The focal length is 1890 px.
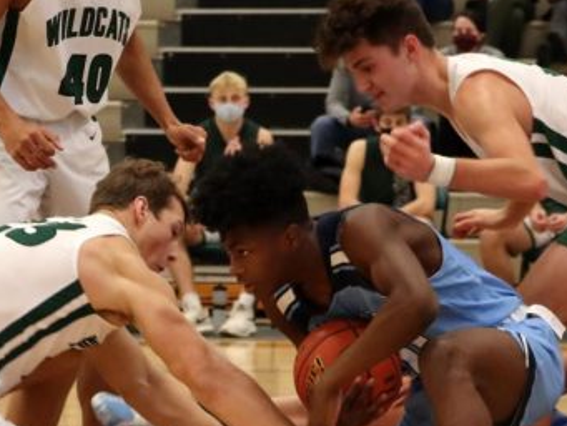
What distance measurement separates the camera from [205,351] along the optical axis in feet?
13.3

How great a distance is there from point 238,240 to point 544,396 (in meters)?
0.85

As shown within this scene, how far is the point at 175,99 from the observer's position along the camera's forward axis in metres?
13.2

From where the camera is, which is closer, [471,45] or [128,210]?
[128,210]

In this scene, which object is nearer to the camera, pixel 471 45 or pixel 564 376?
pixel 564 376

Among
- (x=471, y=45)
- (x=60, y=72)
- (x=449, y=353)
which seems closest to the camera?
(x=449, y=353)

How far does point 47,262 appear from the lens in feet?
13.9

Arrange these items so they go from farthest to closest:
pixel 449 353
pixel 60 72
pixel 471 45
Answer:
1. pixel 471 45
2. pixel 60 72
3. pixel 449 353

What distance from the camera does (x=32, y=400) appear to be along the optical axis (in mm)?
4996

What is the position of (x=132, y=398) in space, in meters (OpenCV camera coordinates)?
(-0.37, 0.46, 4.68)

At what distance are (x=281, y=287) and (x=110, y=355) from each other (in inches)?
19.2

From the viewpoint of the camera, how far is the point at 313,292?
453 centimetres

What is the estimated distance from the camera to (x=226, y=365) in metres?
4.07

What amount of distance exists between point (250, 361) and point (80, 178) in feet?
13.8

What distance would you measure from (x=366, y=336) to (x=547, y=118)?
1.14 meters

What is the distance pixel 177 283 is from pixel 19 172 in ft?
18.5

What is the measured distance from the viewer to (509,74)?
16.4ft

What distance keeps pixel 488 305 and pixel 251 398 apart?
0.78m

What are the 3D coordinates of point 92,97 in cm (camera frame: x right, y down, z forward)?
(-56, -34, 550)

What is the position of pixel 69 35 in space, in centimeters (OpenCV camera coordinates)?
(-61, -51, 537)

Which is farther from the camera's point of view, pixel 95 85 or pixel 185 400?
pixel 95 85

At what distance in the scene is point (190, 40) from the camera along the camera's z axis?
13.9m

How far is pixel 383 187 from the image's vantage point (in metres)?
11.0
